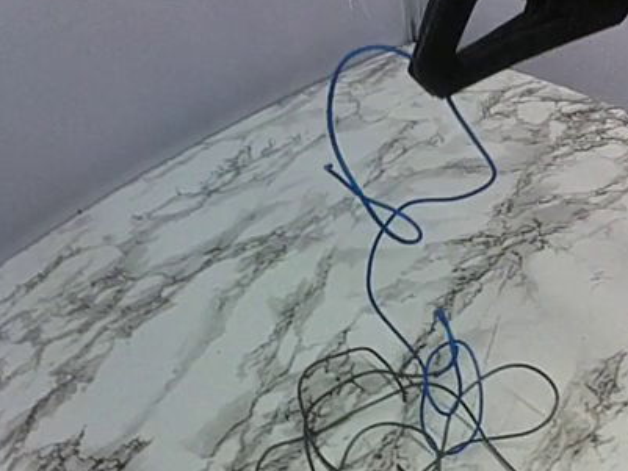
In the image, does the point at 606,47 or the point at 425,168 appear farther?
the point at 606,47

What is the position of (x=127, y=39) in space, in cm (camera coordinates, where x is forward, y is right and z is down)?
(53.0, -20.3, -21.6)

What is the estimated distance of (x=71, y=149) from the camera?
0.54 metres

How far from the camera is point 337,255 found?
0.41m

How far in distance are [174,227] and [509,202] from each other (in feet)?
0.98

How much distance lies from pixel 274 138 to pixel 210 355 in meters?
0.29

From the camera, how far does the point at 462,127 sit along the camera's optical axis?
1.696ft

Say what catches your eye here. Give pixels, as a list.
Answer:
- blue strand (370, 291)

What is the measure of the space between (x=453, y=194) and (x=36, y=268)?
40.6cm

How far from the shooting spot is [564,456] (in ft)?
0.80

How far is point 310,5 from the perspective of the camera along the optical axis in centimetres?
64.5

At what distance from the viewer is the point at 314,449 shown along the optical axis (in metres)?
0.28

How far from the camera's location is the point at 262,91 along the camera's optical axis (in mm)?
660

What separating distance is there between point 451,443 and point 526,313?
0.11 metres

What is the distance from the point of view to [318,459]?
10.94 inches

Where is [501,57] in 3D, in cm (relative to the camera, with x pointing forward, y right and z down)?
(17.3, 6.5, -6.5)

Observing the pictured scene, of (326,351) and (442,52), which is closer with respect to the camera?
(442,52)

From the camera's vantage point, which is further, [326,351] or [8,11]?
[8,11]
